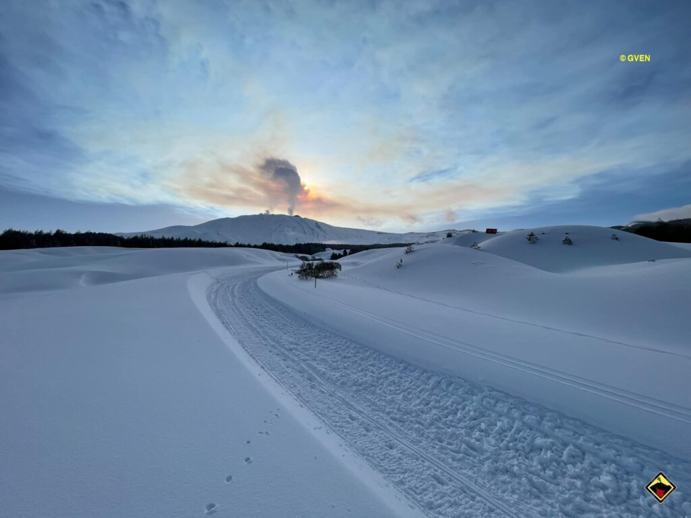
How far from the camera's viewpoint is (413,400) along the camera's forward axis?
418cm

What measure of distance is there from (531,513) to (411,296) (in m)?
9.36

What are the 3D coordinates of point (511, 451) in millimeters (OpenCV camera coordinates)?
(1938, 2244, 3164)

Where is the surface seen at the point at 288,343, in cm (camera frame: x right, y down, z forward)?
(-136, 202, 648)

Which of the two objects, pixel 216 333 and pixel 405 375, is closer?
pixel 405 375

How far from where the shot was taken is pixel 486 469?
2941 mm

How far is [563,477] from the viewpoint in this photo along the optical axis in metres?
2.83

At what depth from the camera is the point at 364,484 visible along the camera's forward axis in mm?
2578

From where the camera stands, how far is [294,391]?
4332 mm

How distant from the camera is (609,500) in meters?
2.60

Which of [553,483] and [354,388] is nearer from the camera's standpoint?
[553,483]

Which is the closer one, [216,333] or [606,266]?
[216,333]

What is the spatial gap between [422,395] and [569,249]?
19.9 meters

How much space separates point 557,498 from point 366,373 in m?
2.94

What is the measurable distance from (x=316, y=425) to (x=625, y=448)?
353cm

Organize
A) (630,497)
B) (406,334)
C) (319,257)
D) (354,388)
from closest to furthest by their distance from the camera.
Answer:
(630,497), (354,388), (406,334), (319,257)

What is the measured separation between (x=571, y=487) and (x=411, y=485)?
162 centimetres

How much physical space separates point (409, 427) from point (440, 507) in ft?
3.55

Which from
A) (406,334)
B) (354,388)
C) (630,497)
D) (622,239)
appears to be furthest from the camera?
(622,239)

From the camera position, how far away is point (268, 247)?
68688mm

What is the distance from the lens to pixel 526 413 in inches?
144

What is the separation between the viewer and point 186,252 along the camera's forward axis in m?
29.9

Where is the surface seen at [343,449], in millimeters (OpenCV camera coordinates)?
(-19, 2155, 3070)
